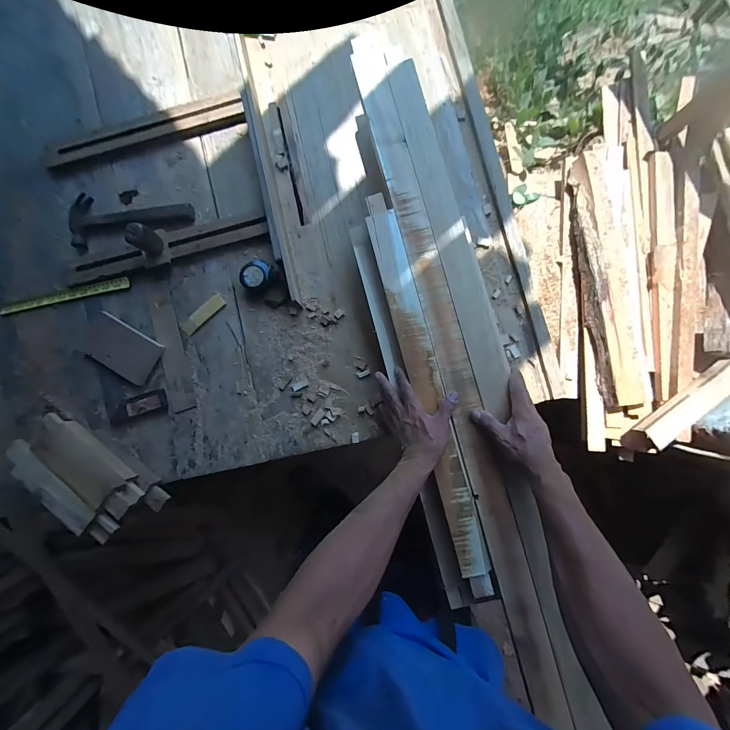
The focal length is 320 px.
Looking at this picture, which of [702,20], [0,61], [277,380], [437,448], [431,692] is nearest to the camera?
[431,692]

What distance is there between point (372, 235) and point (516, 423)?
38.4 centimetres

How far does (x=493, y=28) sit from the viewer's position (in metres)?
1.233

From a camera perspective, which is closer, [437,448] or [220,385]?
[437,448]

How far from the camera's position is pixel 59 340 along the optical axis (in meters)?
0.690

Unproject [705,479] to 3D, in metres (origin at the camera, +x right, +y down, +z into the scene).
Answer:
(0.921, 0.311, 0.867)

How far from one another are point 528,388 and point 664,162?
0.793m

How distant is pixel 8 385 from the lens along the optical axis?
2.307 feet

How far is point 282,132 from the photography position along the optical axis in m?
0.699

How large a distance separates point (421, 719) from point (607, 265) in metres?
0.930

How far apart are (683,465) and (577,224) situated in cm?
74.9

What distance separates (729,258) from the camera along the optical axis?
2.535 feet

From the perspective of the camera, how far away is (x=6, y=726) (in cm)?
127.6

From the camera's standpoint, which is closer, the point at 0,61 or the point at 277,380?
the point at 277,380

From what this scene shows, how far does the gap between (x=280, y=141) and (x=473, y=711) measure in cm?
93.5

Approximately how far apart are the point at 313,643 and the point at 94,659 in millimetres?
1712

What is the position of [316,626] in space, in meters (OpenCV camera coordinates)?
(-0.046, 0.250, 0.307)

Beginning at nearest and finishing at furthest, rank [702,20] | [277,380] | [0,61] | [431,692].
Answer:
[431,692], [277,380], [0,61], [702,20]

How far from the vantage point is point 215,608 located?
1233 mm

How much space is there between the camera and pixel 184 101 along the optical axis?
726mm

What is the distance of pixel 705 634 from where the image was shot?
1153 mm

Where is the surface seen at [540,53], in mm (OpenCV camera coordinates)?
(596, -1056, 1085)

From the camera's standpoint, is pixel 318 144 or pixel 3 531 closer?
pixel 318 144
